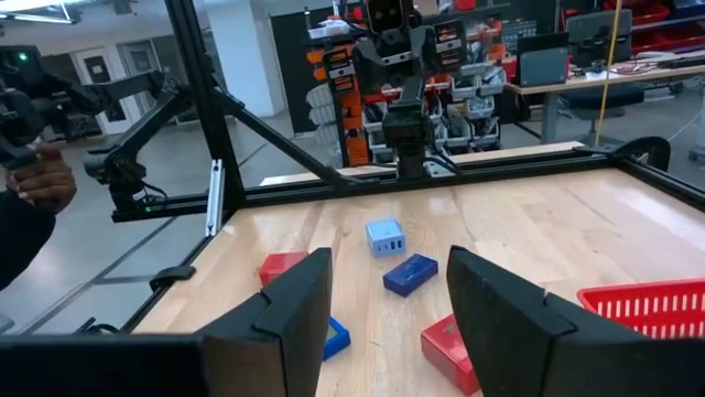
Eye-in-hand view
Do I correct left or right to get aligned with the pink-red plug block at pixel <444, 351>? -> Right.
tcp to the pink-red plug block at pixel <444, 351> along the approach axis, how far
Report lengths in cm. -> 13.1 cm.
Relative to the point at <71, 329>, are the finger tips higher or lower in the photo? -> Higher.
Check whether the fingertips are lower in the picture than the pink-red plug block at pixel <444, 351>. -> No.
